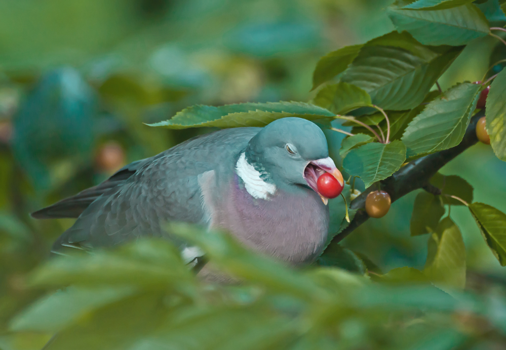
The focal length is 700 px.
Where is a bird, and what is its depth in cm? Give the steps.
Position in the image: (214, 193)
Edge pixels: (34, 216), (341, 175)
Size in pixels = sqrt((341 - 34)^2 + (216 - 175)^2) = 310 px
Real size ≈ 27.7 cm
Distance from the camera = focal length * real size / size in pixels = 700 * 27.7 / 310 = 62.5 cm
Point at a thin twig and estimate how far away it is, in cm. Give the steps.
Position in the image: (411, 177)
Edge pixels: (331, 243), (484, 114)
Size in pixels = sqrt((484 - 331)^2 + (243 - 114)^2) = 200 px
Real size ≈ 17.4 cm
Distance from the camera = focal length * real size / size in pixels = 700 * 17.4 / 200 = 60.9 cm
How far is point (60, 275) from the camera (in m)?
0.37
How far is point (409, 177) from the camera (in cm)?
60.3
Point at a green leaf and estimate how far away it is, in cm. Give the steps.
Position in the image: (242, 115)
Edge pixels: (148, 124), (334, 114)
Size in pixels = sqrt((334 - 148)^2 + (124 - 114)^2) = 186 px
Real size ≈ 15.6 cm
Distance from the camera = focal length * real size / size in pixels = 700 * 15.6 / 186 = 58.7 cm
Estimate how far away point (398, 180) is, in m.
0.61
